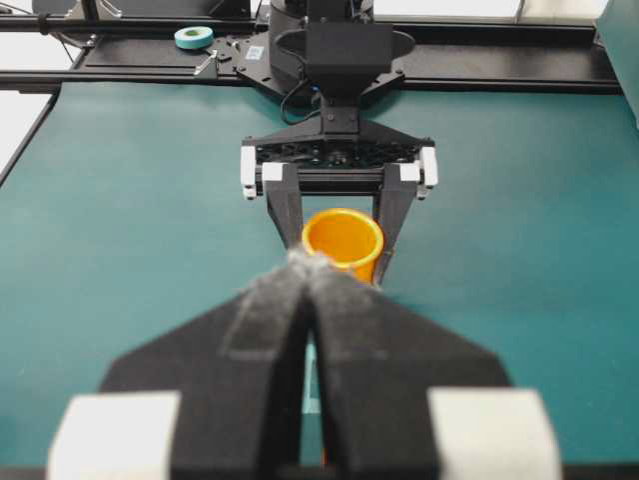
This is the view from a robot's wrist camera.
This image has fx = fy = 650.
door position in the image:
Not found
the tape roll depth estimate:
608 millimeters
